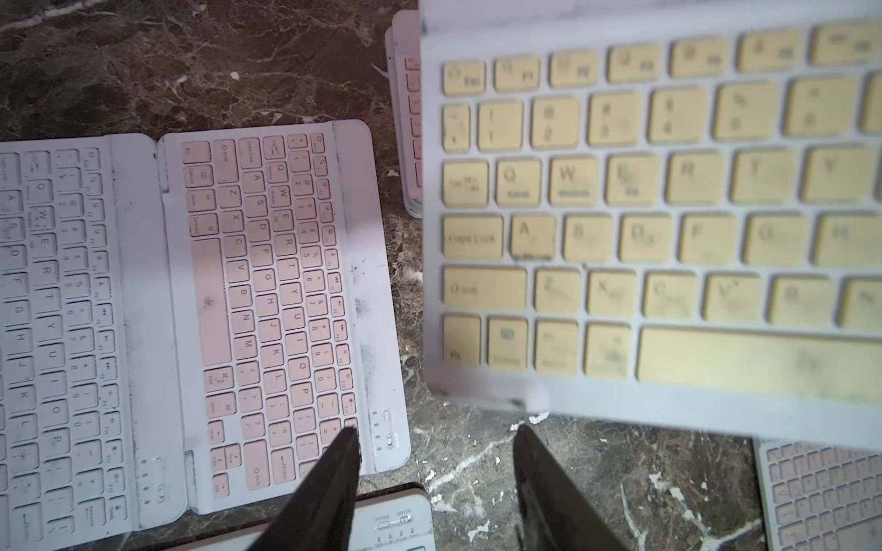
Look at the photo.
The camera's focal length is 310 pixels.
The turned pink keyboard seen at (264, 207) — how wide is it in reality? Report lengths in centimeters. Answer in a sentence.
The turned pink keyboard seen at (264, 207) is approximately 9.9 centimeters in width.
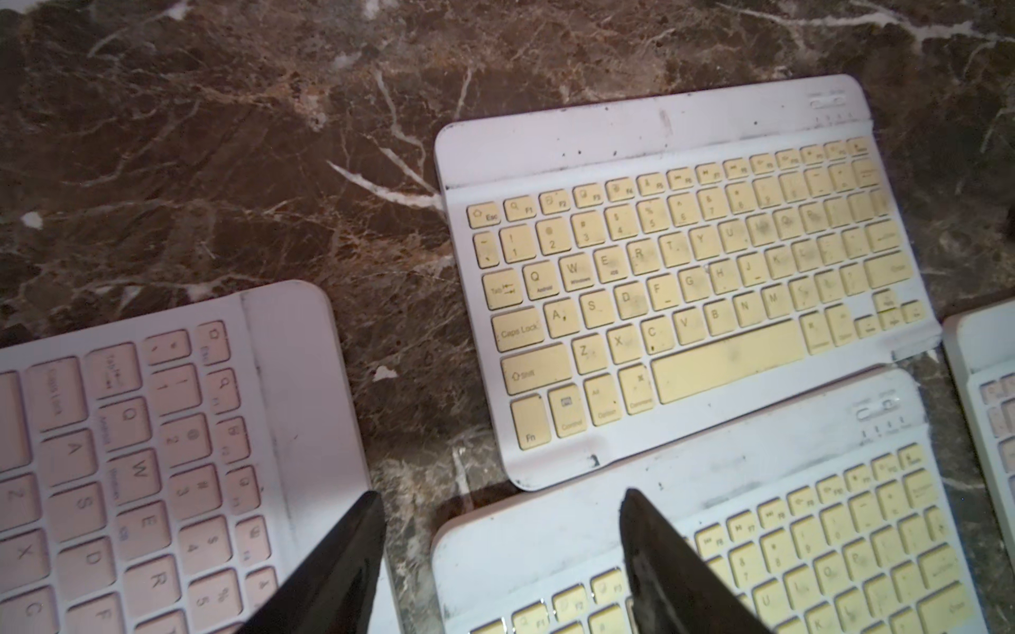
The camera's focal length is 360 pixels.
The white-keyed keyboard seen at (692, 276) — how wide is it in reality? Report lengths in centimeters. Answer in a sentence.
The white-keyed keyboard seen at (692, 276) is approximately 15.1 centimeters in width.
